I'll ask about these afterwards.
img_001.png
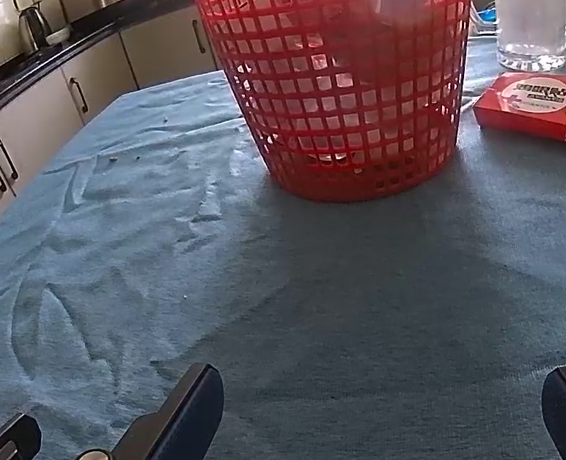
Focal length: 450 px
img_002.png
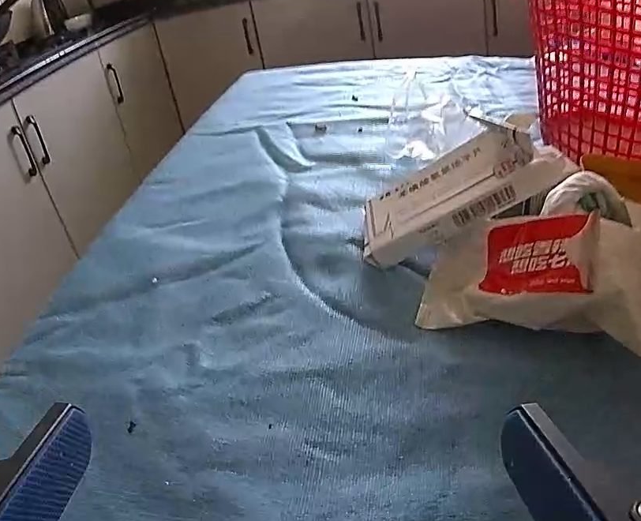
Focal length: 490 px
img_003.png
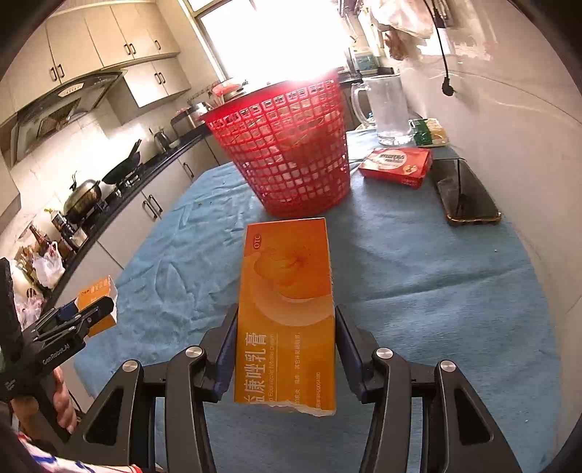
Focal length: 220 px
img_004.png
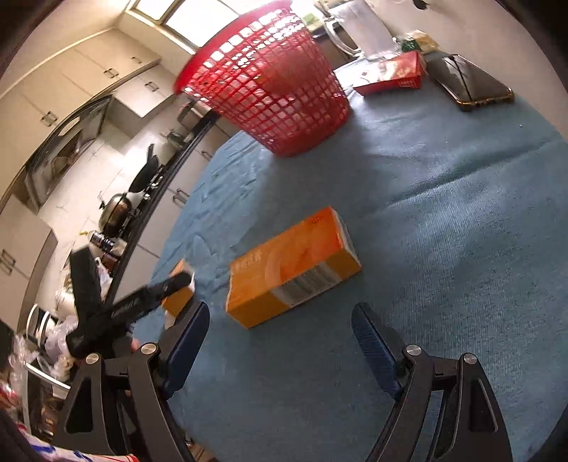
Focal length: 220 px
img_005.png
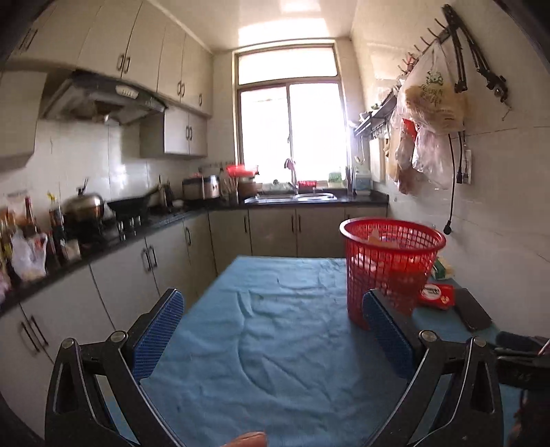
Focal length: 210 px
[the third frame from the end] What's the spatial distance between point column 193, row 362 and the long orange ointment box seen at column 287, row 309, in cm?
~4.9 cm
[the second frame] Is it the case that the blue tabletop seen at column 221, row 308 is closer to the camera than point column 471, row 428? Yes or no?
no
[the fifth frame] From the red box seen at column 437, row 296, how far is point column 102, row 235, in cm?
That's roughly 140.9 cm.
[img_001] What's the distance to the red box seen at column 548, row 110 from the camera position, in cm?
The camera is 28.2 cm from the red box seen at column 548, row 110.
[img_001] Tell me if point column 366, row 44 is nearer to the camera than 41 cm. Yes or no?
yes
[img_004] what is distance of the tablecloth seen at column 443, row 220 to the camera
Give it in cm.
The depth is 11.1 cm.
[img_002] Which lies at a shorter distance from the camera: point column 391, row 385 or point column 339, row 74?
Looks like point column 391, row 385.
